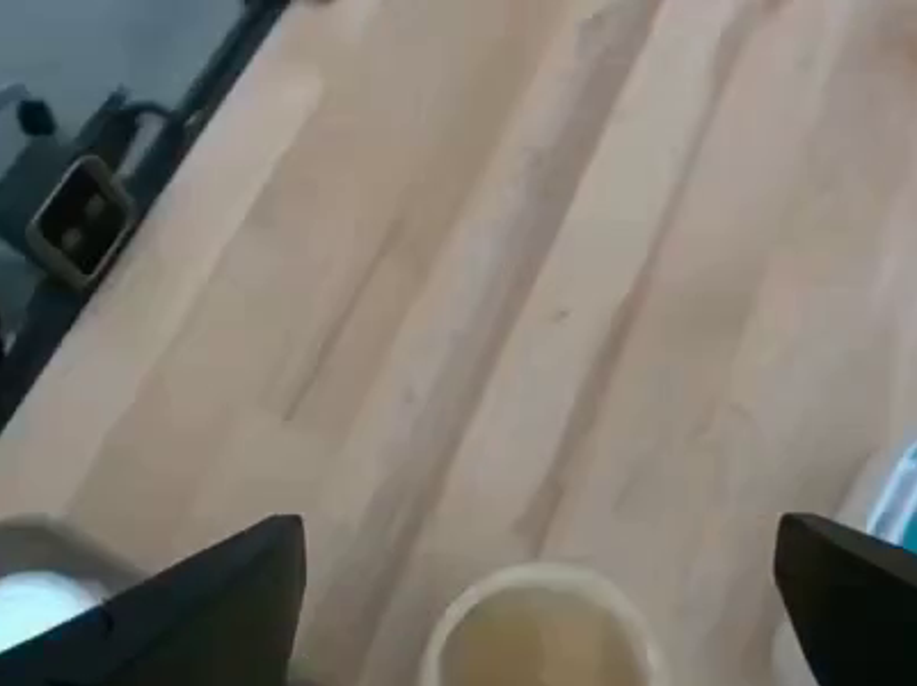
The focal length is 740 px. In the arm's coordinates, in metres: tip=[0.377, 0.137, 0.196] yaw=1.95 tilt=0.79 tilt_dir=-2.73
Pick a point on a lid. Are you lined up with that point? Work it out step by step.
Lid: pixel (538, 673)
Spot straight below the gripper: (519, 631)
Offset right in the picture ≈ 0.004 m
Offset up in the picture ≈ -0.010 m
Picture right, in the arm's axes = (cos(yaw), sin(yaw)) = (cos(1.95), sin(1.95)) = (-0.370, 0.929)
Picture up, in the arm's axes = (-sin(yaw), cos(yaw)) = (-0.929, -0.370)
Move = offset right × picture right + offset up × picture up = 0.004 × (-0.370, 0.929) + (-0.010) × (-0.929, -0.370) = (0.008, 0.007) m
New position = tip + move = (0.377, 0.137) + (0.008, 0.007) = (0.385, 0.144) m
Length of the move = √(0.008² + 0.007²) = 0.011 m
Lined up (within 0.02 m)? 0.011 < 0.02, so yes
